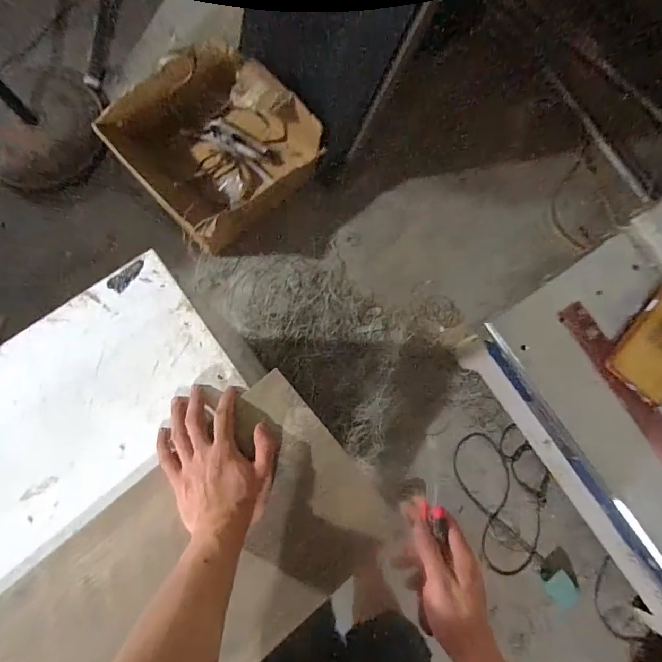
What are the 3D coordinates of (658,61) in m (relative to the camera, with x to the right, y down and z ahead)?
(0.638, -0.524, 0.825)

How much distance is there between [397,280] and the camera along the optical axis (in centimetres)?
143.0

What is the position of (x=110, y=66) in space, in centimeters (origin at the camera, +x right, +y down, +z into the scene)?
(-75.4, -90.7, 145.1)

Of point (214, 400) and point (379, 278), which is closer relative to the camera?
point (214, 400)

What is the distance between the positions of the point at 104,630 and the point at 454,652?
1.232ft

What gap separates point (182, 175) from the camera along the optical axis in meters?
1.335

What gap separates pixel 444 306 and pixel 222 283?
2.390 ft

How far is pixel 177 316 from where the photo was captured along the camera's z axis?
53.8 centimetres

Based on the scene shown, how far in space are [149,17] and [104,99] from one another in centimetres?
30.5

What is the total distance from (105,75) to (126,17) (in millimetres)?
194

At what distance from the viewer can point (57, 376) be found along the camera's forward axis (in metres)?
0.523

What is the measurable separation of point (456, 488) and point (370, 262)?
774 millimetres

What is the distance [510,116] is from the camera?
116.5 centimetres

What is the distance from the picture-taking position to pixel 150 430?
0.518 m

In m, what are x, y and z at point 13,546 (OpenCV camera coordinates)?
(-0.368, 0.250, 0.491)

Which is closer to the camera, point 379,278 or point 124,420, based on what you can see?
point 124,420

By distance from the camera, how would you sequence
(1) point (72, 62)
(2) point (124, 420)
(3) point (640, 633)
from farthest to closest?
(1) point (72, 62) > (3) point (640, 633) > (2) point (124, 420)

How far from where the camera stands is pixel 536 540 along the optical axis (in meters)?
1.298

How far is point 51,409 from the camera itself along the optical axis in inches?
20.31

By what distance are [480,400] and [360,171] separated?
2.685 feet

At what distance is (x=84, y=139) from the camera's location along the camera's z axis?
142.9cm

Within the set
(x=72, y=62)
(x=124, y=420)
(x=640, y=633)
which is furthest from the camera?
(x=72, y=62)

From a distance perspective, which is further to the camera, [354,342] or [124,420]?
[354,342]
